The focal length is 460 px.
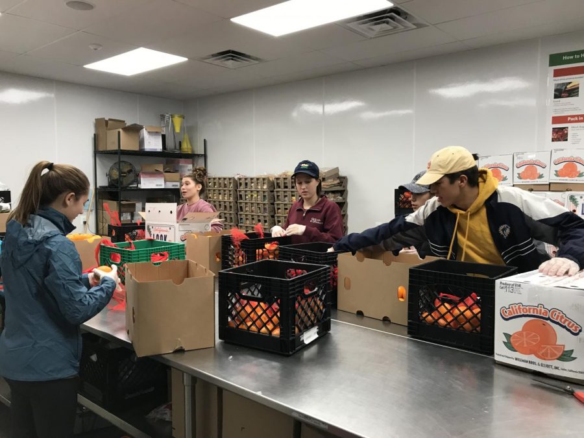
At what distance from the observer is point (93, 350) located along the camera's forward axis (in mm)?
2416

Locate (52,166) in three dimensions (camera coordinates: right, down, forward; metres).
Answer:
(-0.90, -0.20, 1.71)

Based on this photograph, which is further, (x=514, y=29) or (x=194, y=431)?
(x=514, y=29)

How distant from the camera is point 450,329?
1608 millimetres

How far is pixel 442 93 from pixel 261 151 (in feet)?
8.03

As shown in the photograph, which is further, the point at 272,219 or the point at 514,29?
the point at 272,219

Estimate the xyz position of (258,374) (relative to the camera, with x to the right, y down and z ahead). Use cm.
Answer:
(-10, 48, 142)

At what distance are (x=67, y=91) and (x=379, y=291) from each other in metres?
5.20

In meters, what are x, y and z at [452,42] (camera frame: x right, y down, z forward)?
(1.41, -1.55, 4.00)

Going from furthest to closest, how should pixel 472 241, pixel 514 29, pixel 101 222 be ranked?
pixel 101 222
pixel 514 29
pixel 472 241

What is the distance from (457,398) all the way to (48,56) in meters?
4.70

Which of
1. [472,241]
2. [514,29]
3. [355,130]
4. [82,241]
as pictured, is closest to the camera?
[472,241]

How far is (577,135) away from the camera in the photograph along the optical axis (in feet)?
12.4

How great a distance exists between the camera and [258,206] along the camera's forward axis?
5.55 meters

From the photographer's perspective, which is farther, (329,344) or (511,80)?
(511,80)

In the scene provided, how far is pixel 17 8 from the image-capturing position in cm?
316

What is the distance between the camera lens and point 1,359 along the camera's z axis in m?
1.67

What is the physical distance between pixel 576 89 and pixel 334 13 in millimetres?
2125

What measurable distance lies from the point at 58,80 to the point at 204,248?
4.16 meters

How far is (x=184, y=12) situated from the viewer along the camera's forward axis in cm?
324

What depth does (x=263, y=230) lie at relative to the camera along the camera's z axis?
221 inches

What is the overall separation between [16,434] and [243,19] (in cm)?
295

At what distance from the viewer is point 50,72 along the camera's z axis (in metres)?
5.06
